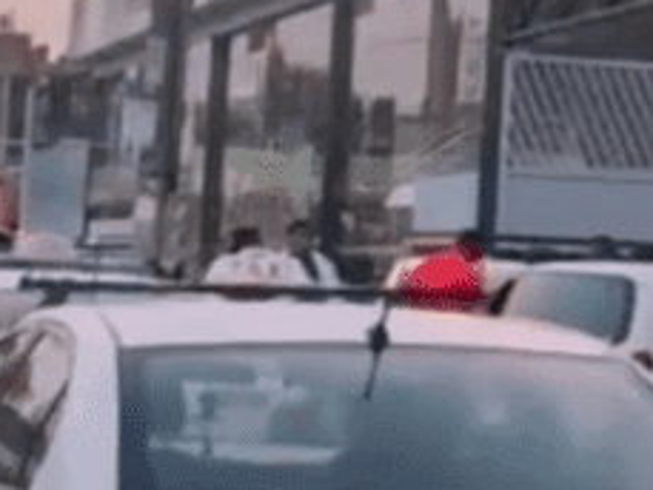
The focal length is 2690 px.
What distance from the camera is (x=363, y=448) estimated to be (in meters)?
5.78

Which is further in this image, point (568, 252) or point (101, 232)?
point (101, 232)

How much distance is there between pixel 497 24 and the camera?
116 feet

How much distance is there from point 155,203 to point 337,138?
20.4 metres

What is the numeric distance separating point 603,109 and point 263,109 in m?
13.2

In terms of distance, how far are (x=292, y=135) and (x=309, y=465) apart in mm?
43997

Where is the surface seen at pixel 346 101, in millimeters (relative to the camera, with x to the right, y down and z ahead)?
(333, -2422, 45366)

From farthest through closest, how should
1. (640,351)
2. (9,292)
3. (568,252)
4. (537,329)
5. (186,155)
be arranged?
(186,155) > (568,252) > (640,351) > (9,292) > (537,329)

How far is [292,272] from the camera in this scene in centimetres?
1783

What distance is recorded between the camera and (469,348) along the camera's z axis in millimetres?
6193

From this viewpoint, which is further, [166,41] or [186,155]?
[186,155]

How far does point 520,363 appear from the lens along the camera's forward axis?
619 centimetres

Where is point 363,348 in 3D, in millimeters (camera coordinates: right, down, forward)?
(84, 236, 6120)

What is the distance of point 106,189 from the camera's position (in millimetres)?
62868

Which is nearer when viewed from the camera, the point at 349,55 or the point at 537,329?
the point at 537,329

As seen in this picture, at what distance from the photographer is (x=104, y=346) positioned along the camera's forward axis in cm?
606

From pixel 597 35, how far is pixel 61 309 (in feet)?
92.3

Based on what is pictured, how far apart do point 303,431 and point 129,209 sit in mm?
53113

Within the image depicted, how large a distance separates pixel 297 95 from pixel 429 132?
7.84 meters

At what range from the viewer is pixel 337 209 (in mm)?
46468

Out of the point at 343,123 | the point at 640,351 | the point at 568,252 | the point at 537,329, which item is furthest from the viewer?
the point at 343,123

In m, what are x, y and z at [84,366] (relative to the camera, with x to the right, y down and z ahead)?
(-0.54, 0.27, 5.99)

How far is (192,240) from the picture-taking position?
43932mm
